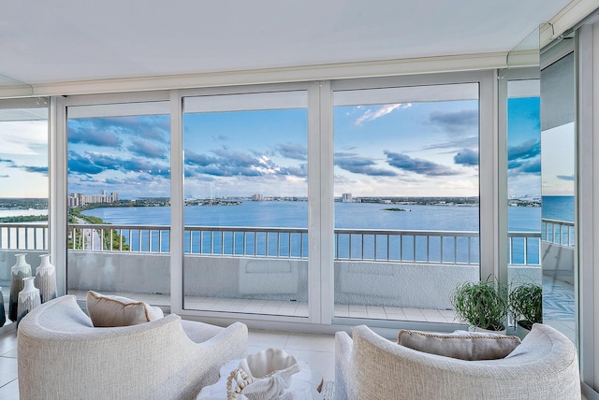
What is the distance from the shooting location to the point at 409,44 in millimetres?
2441

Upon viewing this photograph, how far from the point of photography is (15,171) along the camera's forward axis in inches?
128

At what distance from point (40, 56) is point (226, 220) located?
6.74 ft

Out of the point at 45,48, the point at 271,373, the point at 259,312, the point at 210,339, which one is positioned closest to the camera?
the point at 271,373

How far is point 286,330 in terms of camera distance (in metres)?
3.08

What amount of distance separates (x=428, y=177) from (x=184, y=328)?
2.39 meters

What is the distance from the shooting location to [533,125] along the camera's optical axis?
8.08ft

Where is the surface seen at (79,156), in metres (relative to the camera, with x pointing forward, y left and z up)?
(3.53, 2.47, 0.49)

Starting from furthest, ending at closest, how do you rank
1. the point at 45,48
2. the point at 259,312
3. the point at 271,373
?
the point at 259,312
the point at 45,48
the point at 271,373

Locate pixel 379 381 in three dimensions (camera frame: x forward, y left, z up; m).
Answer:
(1.10, -0.28, -0.63)

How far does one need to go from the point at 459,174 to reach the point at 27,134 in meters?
4.39

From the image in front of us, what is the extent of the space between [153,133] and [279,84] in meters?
1.48

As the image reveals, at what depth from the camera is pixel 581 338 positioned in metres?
2.07

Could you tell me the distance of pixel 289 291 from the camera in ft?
10.4

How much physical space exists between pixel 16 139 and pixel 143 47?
2.00 m

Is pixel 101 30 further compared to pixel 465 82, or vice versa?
pixel 465 82

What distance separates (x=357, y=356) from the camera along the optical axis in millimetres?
1200

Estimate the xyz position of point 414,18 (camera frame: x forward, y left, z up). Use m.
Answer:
(2.05, -0.75, 1.19)

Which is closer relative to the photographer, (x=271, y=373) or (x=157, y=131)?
(x=271, y=373)

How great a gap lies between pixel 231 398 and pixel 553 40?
2943 mm

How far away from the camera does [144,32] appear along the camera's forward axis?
2.17 meters

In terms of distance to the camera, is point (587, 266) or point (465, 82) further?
point (465, 82)

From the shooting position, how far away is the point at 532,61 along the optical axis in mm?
2422
